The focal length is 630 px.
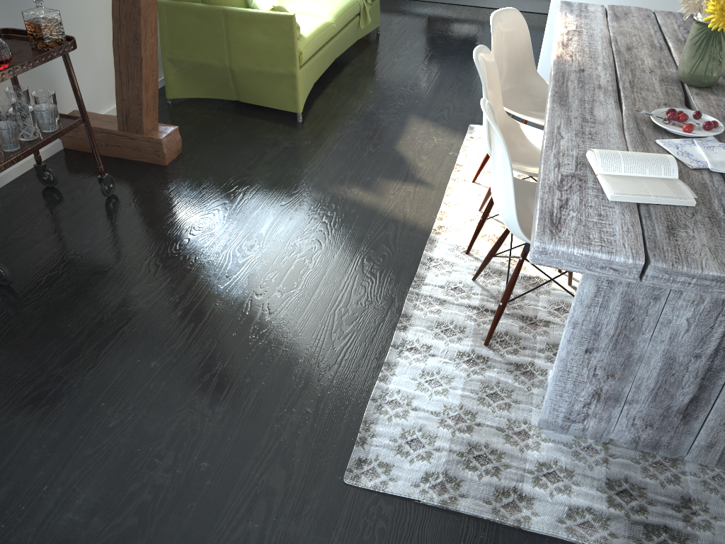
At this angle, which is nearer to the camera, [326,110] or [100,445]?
[100,445]

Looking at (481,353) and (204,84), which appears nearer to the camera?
(481,353)

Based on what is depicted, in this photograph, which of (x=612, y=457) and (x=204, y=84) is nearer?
(x=612, y=457)

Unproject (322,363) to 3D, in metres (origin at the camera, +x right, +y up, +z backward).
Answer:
(-0.14, -0.31, -2.12)

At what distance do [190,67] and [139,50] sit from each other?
2.91 ft

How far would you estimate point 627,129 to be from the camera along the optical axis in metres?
1.86

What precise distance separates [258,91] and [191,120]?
0.43 metres

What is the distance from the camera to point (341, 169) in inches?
130

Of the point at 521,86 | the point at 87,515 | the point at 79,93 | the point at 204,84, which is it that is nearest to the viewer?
the point at 87,515

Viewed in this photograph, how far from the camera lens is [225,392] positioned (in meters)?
2.00

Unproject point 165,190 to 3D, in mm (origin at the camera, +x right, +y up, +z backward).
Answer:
(-954, 392, -3039)

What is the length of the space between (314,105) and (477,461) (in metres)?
2.81

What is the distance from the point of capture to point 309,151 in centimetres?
345

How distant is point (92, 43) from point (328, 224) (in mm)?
1794

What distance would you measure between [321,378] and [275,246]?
0.80 m

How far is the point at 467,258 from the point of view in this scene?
2653 millimetres

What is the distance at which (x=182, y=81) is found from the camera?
12.7 ft

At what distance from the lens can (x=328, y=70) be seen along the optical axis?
15.0 feet

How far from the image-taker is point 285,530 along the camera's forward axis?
1.62 meters

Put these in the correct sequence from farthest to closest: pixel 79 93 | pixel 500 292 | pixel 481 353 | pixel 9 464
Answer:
pixel 79 93, pixel 500 292, pixel 481 353, pixel 9 464

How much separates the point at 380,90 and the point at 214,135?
4.20 feet

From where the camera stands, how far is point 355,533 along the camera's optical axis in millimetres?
1625

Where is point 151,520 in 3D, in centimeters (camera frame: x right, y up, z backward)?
(-55, -65, -163)
